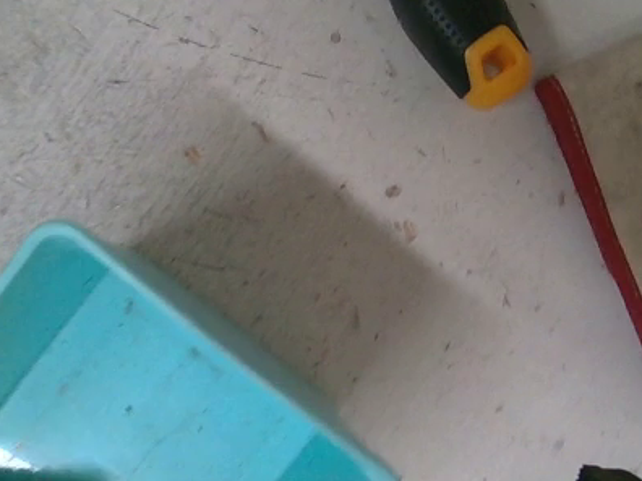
How far does the red strip @ (608, 253) lie from the point of view of this shot?
Answer: 22.2 centimeters
If you measured straight from point (363, 148) to the red strip @ (608, 253) with a ruler, what would you get?
Answer: 9.3 centimeters
How much distance lies between point (289, 376) and point (73, 300), point to point?
Answer: 7.5 centimeters
